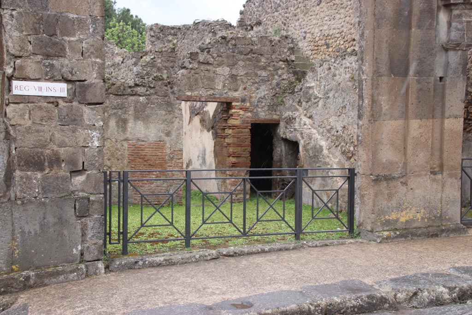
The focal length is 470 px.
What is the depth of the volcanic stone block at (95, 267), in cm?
504.7
